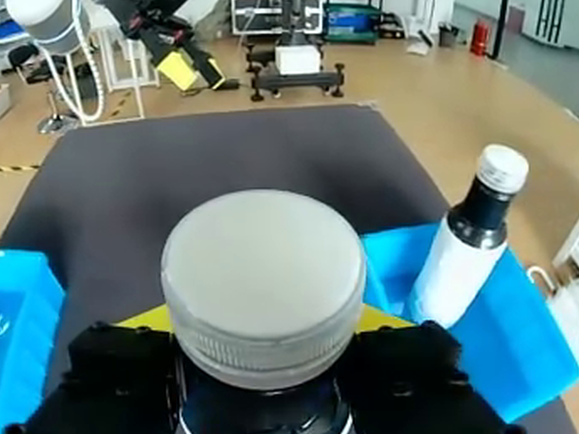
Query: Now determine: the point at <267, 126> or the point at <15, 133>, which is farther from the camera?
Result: The point at <15, 133> is more distant.
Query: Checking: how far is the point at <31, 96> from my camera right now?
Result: Maybe 2.53 m.
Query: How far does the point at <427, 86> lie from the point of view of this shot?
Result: 2.71 m or so.
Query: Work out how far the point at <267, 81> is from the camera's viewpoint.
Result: Roughly 2.36 m.
